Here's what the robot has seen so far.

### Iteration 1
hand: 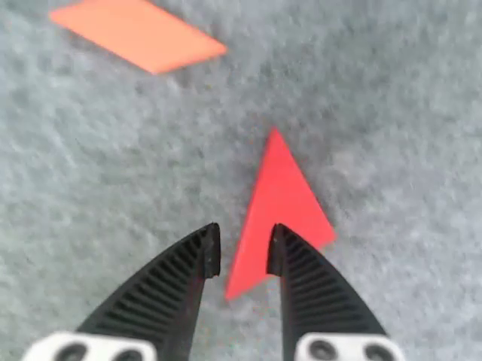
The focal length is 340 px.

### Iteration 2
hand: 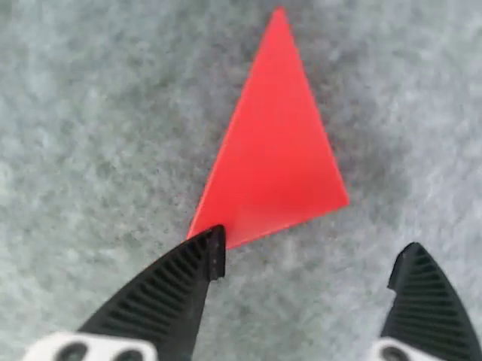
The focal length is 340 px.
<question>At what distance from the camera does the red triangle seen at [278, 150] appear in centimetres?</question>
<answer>Looks like 11.3 cm.</answer>
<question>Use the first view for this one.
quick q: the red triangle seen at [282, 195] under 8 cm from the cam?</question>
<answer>No</answer>
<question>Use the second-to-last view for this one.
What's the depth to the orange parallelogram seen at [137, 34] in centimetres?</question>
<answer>Around 14.4 cm.</answer>
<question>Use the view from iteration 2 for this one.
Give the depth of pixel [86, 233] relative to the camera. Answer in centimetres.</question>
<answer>Approximately 13.4 cm.</answer>
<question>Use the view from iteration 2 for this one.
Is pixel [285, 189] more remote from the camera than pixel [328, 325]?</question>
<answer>No</answer>
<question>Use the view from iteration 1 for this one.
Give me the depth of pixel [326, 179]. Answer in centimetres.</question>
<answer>Close to 18.1 cm.</answer>
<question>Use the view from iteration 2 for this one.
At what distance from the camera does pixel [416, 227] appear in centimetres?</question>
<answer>The depth is 12.7 cm.</answer>
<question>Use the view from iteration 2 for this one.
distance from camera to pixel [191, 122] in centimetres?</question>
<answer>11.9 cm or so.</answer>
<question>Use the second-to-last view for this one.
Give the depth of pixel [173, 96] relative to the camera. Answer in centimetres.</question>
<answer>The depth is 16.2 cm.</answer>
